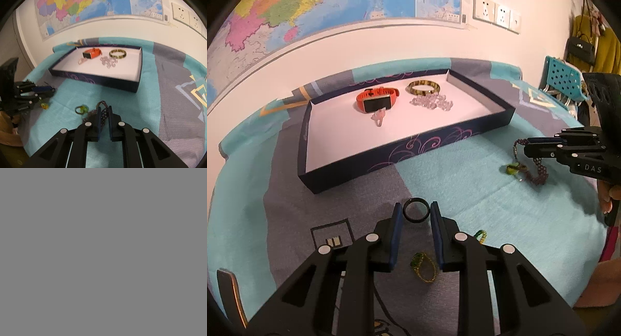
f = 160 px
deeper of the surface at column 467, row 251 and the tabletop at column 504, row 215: The tabletop at column 504, row 215
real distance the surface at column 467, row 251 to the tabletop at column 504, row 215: 8.8cm
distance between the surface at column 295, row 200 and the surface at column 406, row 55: 36.8cm
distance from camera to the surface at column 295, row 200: 13.2cm
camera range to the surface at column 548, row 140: 14.2cm
